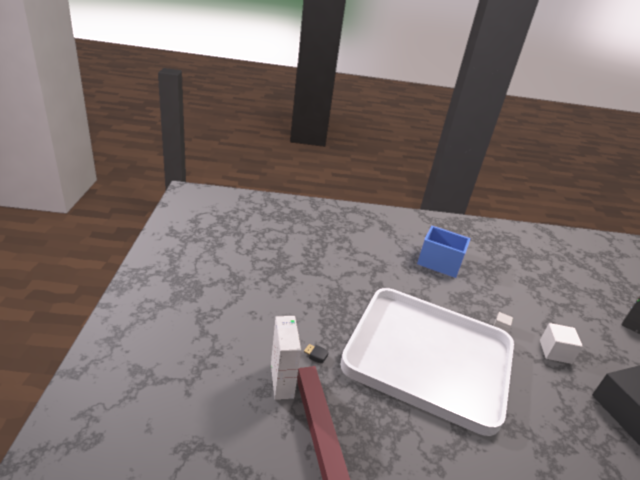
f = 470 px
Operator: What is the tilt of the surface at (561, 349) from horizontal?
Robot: 90 degrees
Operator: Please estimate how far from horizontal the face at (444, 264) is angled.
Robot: 90 degrees
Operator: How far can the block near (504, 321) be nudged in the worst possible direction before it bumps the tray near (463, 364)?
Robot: 1.2 cm
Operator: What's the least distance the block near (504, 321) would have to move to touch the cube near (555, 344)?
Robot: 4.5 cm
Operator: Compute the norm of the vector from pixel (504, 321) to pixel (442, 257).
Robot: 14.8 cm
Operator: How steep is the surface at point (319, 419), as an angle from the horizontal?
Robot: 0 degrees
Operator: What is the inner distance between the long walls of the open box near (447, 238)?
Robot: 4.6 cm
